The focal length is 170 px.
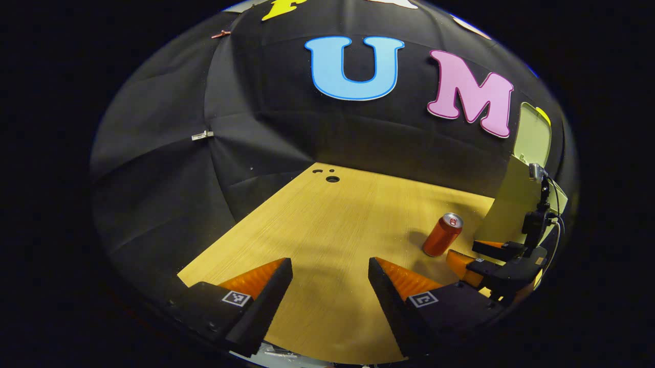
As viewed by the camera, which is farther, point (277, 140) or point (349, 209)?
point (277, 140)

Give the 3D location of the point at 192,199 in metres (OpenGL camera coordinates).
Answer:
(-0.596, -0.054, -0.531)

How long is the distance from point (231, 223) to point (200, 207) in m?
0.18

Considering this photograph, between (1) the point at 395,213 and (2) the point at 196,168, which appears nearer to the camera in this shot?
(1) the point at 395,213

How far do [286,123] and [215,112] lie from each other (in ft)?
1.09

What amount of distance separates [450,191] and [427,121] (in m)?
0.36

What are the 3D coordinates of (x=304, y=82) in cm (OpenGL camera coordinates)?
(-9.0, 43.6, -47.1)

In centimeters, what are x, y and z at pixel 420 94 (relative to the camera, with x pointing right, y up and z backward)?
(29.4, 34.4, -38.1)

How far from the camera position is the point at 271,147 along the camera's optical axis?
67.6 cm

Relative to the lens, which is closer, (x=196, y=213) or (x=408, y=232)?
(x=408, y=232)

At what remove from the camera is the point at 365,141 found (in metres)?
0.57

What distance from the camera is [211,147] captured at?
550 millimetres

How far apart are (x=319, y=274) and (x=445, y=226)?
28.4 cm

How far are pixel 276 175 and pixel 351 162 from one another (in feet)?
1.18

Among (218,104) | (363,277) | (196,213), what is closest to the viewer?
(363,277)

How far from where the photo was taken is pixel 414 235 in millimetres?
382

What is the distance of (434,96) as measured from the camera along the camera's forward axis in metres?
0.36

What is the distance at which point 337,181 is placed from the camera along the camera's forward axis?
0.63 meters

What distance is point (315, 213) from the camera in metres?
0.47

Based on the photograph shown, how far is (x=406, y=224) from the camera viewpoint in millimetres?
421

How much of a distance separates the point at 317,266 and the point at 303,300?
9.4 centimetres

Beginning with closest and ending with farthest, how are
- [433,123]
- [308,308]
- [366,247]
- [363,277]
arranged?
[308,308] → [363,277] → [366,247] → [433,123]

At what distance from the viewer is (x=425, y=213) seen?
46.0cm
